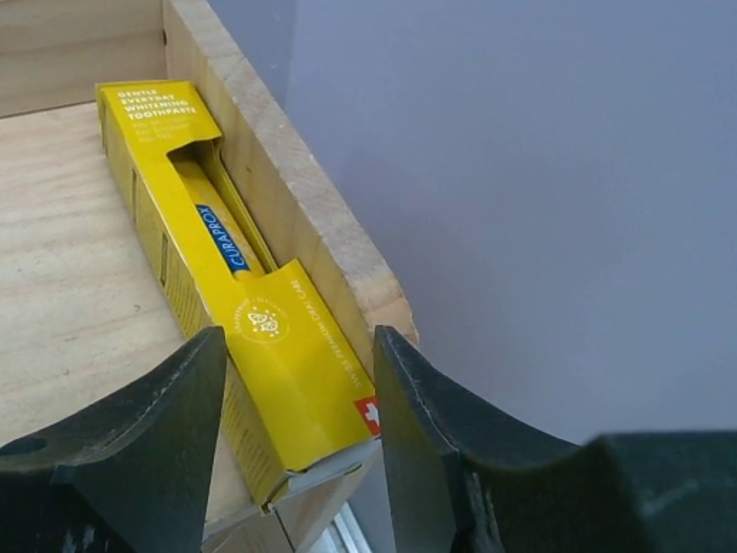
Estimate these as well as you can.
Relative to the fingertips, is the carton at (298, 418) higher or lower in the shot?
Lower.
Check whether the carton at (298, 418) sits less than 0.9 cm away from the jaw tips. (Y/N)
N.
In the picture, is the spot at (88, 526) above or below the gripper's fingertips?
Below.
